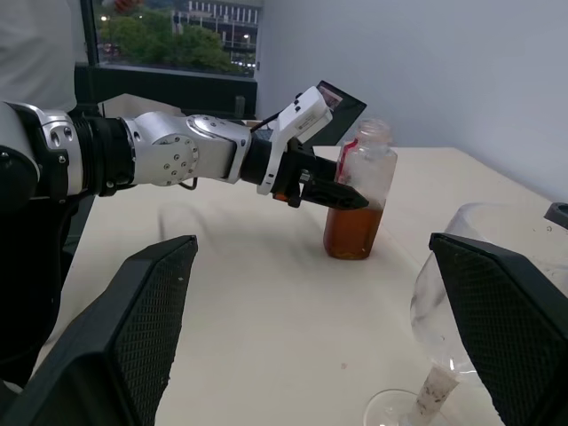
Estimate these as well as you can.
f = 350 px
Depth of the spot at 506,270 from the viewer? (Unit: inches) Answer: 3 inches
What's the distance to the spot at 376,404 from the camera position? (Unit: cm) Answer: 26 centimeters
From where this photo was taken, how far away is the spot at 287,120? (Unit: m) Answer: 0.35 meters
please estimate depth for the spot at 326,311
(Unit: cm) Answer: 34 centimeters
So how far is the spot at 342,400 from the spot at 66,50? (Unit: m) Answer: 0.80 meters
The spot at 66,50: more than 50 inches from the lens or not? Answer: no
